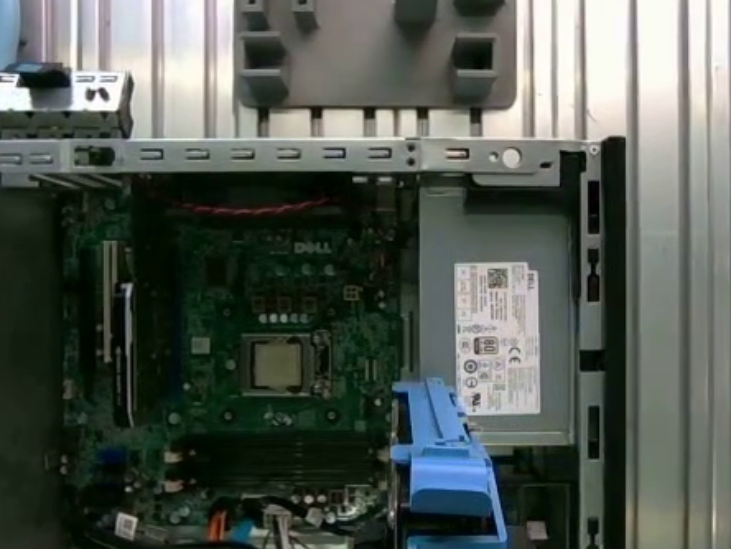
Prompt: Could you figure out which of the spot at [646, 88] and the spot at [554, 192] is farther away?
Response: The spot at [646, 88] sits farther back.

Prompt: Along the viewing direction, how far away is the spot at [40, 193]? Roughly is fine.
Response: Depth: 0.46 m.

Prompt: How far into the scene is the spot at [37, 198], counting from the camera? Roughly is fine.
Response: Close to 0.45 m.

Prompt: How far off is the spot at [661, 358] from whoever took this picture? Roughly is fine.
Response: 0.48 m.

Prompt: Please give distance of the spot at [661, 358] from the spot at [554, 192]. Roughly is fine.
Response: Roughly 0.23 m in a straight line.

